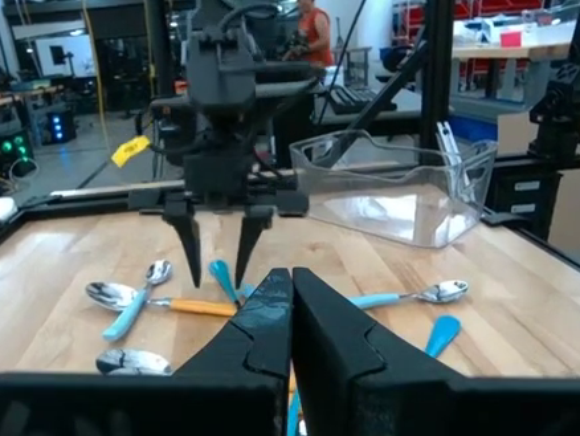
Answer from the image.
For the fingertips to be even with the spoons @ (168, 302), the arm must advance 0.296 m.
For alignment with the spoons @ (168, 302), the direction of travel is left.
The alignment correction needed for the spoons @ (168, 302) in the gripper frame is 0.095 m left and 0.181 m down.
